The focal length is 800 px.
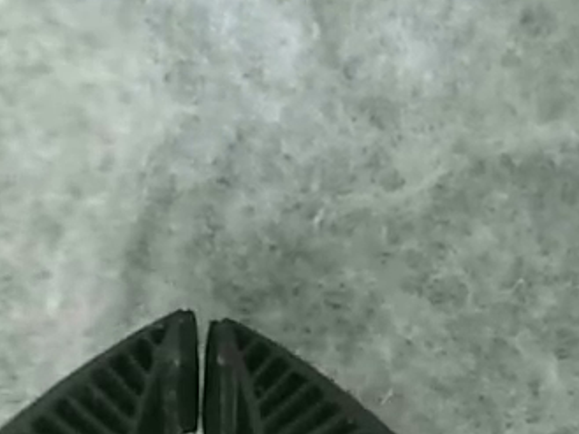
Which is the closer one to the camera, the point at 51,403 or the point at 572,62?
the point at 51,403

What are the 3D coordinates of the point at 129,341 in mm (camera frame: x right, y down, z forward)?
(-23, 18, 114)

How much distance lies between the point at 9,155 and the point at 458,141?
0.07m

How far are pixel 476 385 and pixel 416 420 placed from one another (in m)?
0.01

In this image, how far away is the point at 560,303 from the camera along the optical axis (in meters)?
0.14

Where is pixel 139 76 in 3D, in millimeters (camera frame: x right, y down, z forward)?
(-24, -23, 127)

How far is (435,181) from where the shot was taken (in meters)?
0.13

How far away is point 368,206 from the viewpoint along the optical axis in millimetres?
132

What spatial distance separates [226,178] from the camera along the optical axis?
0.13 meters

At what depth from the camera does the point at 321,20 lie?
12.9 cm

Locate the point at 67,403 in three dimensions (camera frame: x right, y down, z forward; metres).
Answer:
(-0.028, 0.024, 0.101)

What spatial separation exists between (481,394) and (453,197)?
0.03 meters

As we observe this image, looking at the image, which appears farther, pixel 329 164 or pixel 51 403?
pixel 329 164

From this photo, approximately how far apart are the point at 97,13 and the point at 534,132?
0.241 ft

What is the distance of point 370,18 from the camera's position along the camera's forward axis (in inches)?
5.09

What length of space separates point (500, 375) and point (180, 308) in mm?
55

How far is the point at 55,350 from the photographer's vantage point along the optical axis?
0.13 m

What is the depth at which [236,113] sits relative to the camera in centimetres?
12.9

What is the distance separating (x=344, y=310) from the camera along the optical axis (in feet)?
0.44

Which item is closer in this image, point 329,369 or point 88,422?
point 88,422
